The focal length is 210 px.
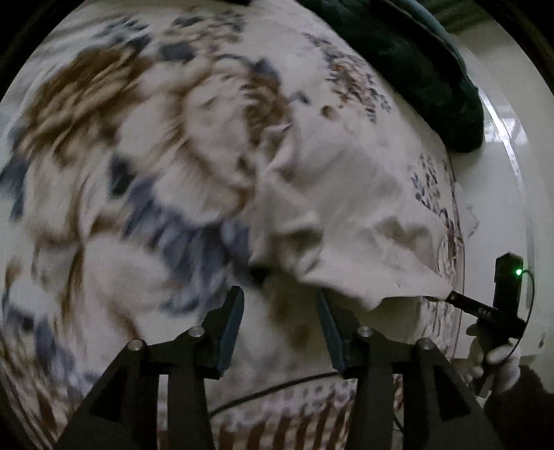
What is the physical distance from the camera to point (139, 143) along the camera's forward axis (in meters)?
0.12

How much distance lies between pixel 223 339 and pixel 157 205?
10.4 centimetres

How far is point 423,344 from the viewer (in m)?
0.06

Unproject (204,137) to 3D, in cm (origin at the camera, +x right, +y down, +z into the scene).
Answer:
(-6.0, -8.0, 15.5)

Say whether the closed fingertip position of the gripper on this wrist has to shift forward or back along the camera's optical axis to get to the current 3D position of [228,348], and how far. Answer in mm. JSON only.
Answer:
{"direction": "back", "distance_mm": 51}

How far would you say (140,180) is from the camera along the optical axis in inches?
4.89

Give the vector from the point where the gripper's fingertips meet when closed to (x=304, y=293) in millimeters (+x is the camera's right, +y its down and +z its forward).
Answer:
(24, 18, 50)

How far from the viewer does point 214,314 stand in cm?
9.0

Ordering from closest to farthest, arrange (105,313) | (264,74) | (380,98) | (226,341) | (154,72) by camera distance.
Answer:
1. (226,341)
2. (105,313)
3. (154,72)
4. (264,74)
5. (380,98)

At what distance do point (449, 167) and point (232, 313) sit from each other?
2.738 ft

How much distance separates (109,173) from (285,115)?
0.588 ft

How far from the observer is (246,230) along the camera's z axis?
16.4 centimetres

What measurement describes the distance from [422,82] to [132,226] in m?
0.63

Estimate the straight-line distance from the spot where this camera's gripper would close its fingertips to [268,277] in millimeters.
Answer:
37

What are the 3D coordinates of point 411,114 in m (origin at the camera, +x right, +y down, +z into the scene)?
(0.366, -0.328, 0.422)

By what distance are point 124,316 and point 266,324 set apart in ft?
0.35

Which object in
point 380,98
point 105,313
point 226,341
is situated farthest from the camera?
point 380,98

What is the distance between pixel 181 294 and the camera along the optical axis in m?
0.13

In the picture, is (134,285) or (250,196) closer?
(134,285)

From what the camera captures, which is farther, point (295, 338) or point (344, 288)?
point (295, 338)

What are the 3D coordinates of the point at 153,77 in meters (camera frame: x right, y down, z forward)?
(-0.115, -0.146, 0.129)

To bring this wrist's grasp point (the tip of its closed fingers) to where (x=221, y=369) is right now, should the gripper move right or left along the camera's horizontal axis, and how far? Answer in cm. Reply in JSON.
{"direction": "left", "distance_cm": 2.1}

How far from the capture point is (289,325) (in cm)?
16.9

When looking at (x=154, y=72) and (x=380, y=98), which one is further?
(x=380, y=98)

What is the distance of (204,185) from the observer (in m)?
0.15

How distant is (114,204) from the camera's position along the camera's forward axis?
0.11 meters
